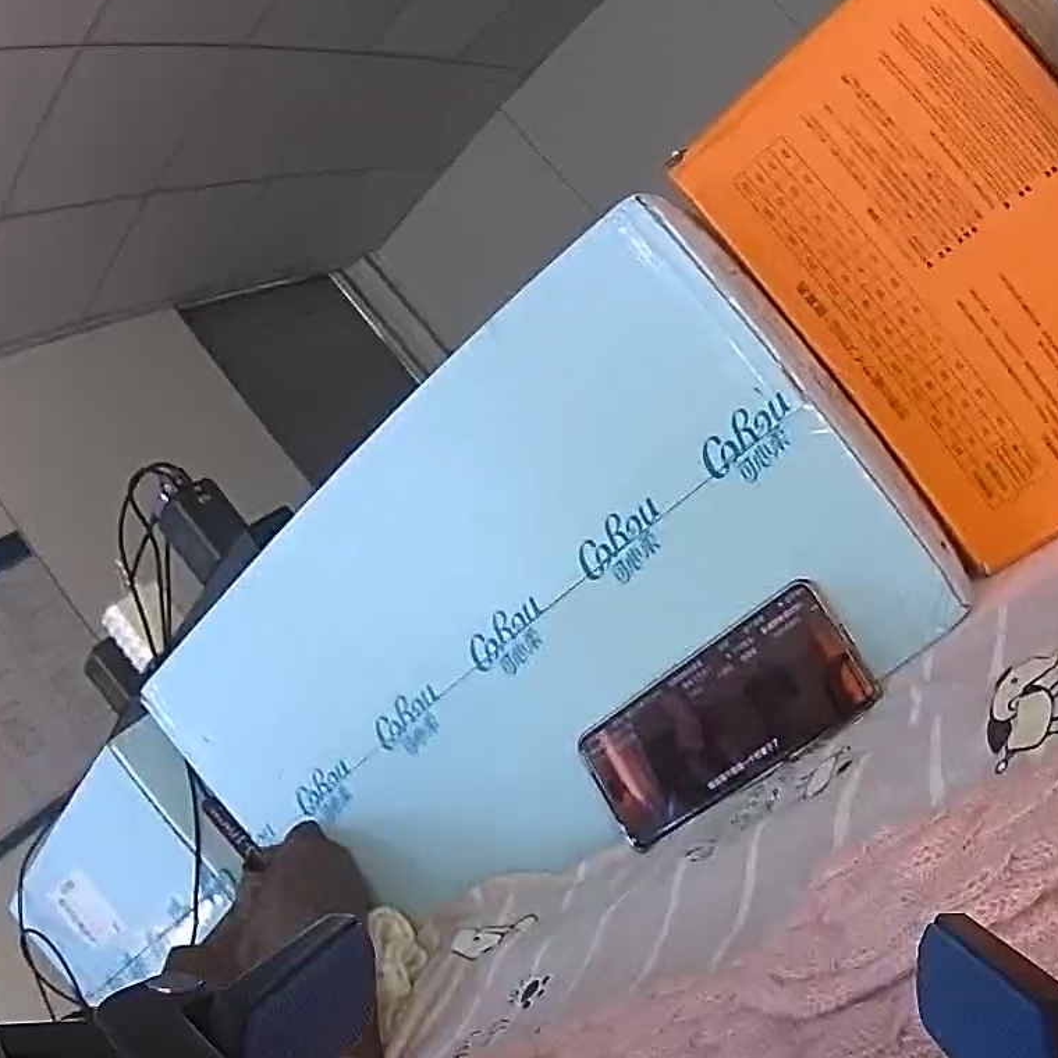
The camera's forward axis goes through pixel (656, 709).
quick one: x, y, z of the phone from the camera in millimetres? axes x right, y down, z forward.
[73, -1, 511]
